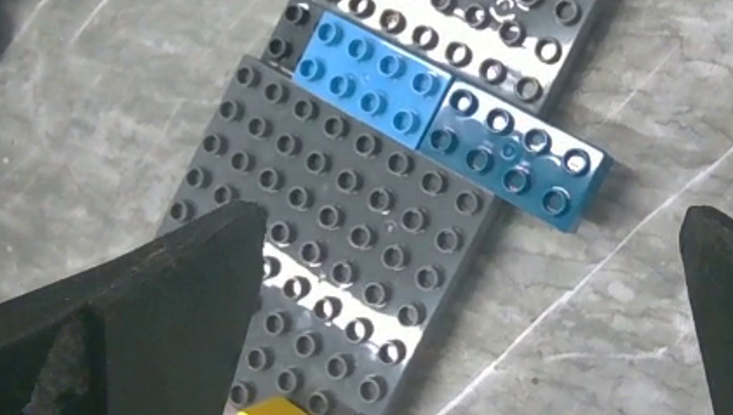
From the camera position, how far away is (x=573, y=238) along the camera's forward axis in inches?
11.28

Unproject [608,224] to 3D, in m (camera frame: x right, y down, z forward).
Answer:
(0.092, 0.007, 0.280)

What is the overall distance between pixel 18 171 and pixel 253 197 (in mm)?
154

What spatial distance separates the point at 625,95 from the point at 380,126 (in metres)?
0.095

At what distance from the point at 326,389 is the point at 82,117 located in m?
0.190

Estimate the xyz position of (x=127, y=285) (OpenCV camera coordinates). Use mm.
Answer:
(-30, 10, 106)

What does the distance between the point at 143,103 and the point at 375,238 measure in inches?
5.85

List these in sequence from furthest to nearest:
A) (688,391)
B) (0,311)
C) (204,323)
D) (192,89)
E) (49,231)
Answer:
(49,231)
(192,89)
(688,391)
(204,323)
(0,311)

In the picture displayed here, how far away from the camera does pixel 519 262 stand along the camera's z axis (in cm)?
29.6

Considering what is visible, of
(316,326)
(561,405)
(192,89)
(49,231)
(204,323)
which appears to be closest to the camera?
(204,323)

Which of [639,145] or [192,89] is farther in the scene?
[192,89]

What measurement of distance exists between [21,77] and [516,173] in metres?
0.278

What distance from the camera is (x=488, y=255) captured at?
11.88 inches

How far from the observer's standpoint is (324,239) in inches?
12.24

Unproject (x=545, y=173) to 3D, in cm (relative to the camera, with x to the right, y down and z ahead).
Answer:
(6.3, -1.2, 26.0)

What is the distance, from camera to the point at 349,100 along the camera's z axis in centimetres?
29.7

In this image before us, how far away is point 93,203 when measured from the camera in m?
0.392

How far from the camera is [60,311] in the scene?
0.323 ft

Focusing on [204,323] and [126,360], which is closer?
[126,360]

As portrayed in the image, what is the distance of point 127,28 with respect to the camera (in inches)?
15.18

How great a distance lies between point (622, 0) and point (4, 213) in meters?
0.321

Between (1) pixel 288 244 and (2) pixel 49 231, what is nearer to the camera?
(1) pixel 288 244

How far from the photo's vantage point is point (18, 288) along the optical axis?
41.1 centimetres
